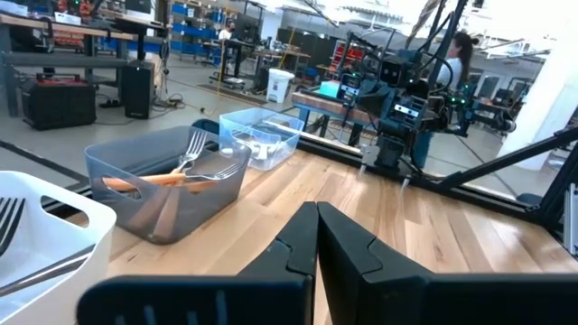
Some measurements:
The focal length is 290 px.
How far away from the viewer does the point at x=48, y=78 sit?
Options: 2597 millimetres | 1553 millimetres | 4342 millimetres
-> 2597 millimetres
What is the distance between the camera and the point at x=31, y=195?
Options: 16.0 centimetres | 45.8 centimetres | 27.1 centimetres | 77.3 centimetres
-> 27.1 centimetres
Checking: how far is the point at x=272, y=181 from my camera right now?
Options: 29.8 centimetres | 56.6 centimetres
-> 56.6 centimetres
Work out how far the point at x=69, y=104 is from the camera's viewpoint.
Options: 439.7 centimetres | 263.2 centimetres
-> 263.2 centimetres
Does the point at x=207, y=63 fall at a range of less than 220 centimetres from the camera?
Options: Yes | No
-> No
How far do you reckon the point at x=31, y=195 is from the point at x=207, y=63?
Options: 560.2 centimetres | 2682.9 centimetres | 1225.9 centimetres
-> 560.2 centimetres
